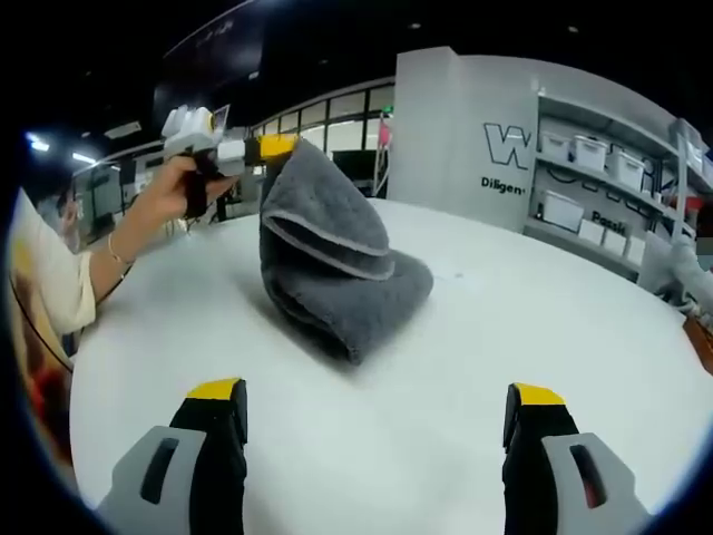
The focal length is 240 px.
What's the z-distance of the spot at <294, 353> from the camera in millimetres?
210
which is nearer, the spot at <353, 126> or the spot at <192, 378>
spot at <192, 378>
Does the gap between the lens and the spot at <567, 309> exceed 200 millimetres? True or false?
true
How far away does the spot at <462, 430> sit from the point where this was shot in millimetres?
142
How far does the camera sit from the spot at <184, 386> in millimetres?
147
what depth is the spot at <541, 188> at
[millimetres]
1775
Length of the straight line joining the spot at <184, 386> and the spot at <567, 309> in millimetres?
536
